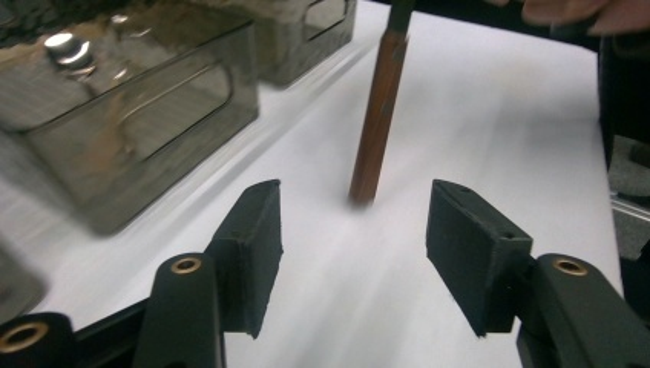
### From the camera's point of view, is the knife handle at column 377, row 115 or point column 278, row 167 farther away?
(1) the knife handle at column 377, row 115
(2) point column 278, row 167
(2) point column 278, row 167

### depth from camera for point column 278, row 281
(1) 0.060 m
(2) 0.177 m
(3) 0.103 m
(2) 0.177 m

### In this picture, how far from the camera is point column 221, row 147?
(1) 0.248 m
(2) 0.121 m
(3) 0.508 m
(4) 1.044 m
(1) 0.248 m

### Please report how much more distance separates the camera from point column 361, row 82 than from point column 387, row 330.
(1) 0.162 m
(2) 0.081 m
(1) 0.162 m

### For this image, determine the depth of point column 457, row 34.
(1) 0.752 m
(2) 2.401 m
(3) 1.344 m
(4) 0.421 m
(4) 0.421 m

